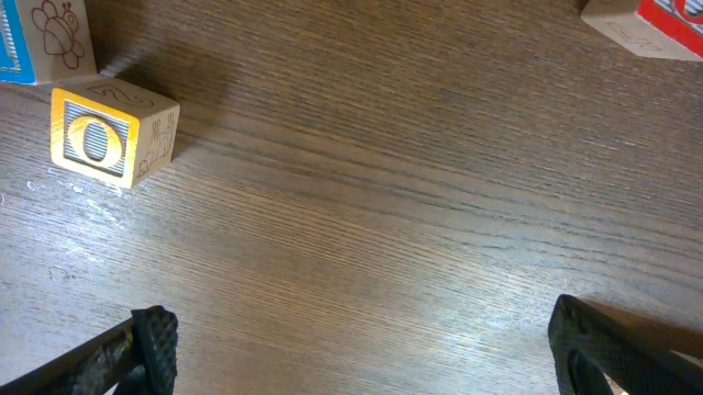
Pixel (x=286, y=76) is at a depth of 14.4cm.
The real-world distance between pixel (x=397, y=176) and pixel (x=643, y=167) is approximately 10.6cm.
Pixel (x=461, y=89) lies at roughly 14.2cm from the camera.
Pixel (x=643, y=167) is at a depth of 15.2cm.
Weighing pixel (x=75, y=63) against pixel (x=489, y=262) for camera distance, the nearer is pixel (x=75, y=63).
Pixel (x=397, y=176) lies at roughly 16.0cm from the camera.
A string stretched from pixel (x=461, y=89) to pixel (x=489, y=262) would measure 8.7cm.
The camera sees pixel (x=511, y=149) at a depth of 15.2cm.
